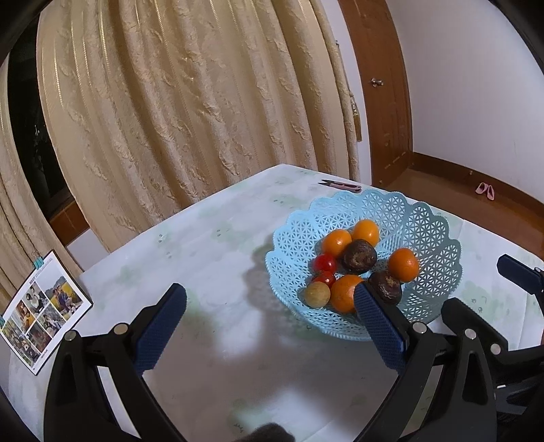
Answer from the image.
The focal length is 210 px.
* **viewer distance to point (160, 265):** 34.4 cm
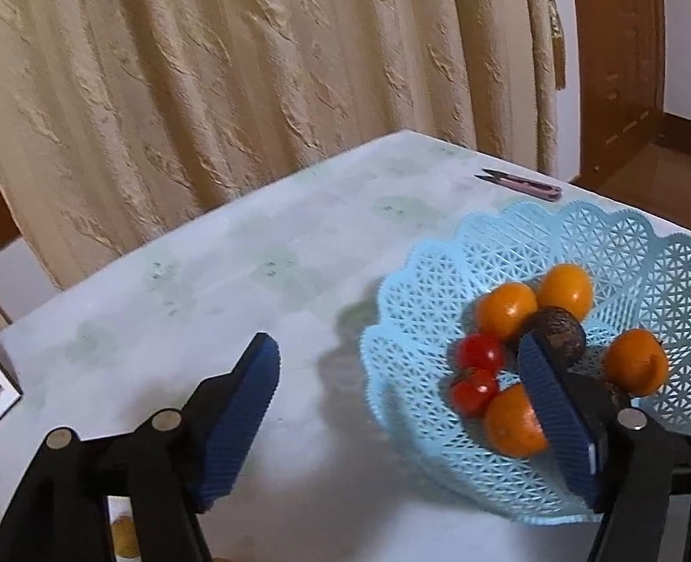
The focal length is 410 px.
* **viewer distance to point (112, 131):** 47.8 cm
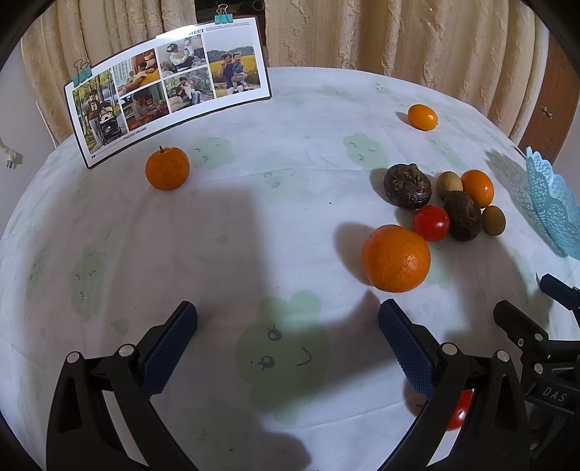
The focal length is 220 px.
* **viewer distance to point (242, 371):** 9.4 cm
